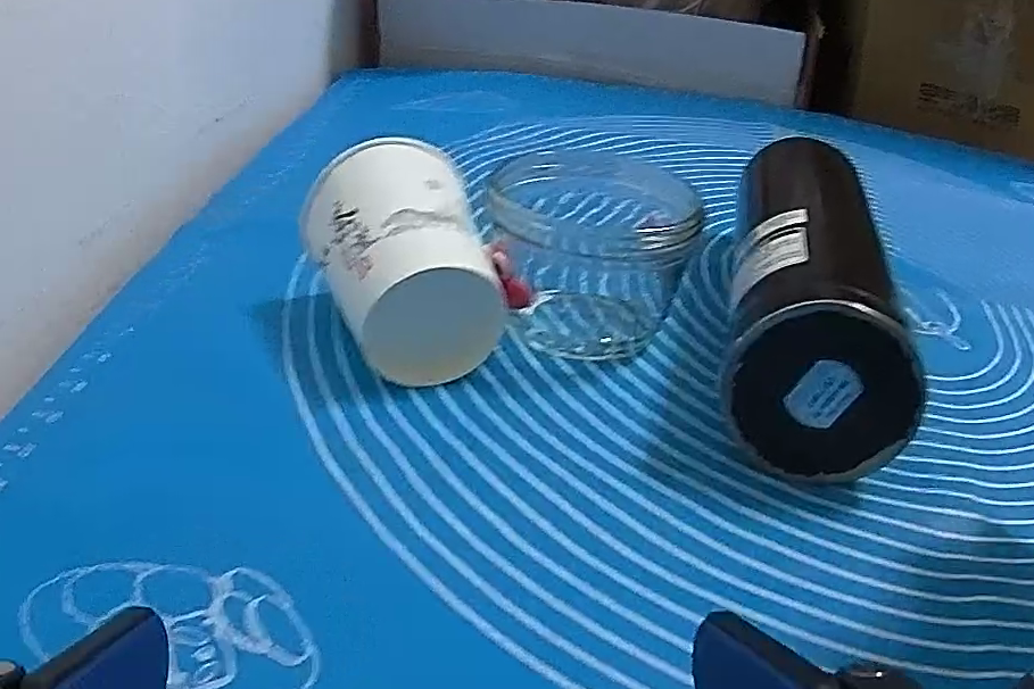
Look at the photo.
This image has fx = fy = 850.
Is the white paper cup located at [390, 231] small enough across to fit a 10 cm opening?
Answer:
yes
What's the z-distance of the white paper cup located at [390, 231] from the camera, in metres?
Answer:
I'd estimate 0.292 m.
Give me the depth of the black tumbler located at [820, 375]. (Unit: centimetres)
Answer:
The depth is 24.8 cm.
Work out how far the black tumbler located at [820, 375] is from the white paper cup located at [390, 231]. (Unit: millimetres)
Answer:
Just about 153 mm.
